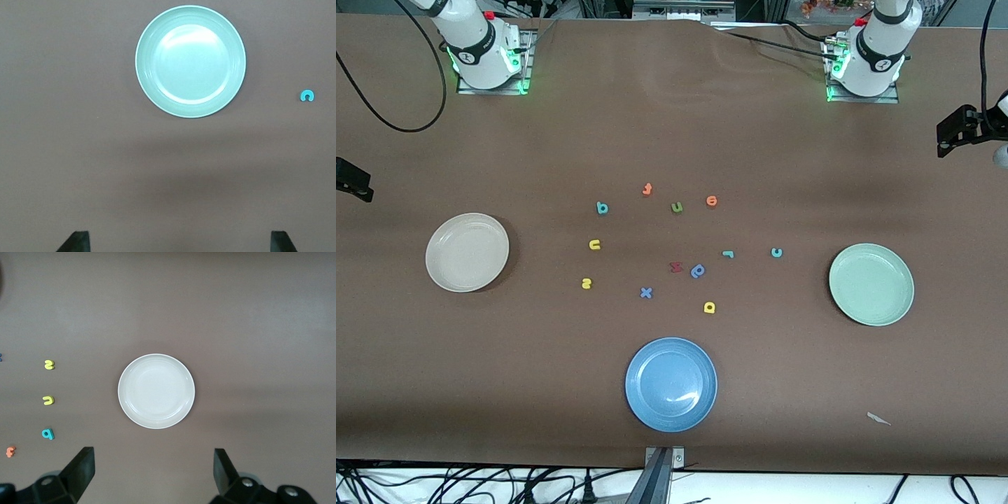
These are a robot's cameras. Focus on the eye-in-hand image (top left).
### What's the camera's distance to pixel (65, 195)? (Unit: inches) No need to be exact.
~25 in.

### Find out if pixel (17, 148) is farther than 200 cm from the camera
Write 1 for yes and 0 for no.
0

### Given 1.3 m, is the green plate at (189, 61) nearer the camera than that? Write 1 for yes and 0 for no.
1

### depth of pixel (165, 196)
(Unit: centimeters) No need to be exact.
~62 cm.

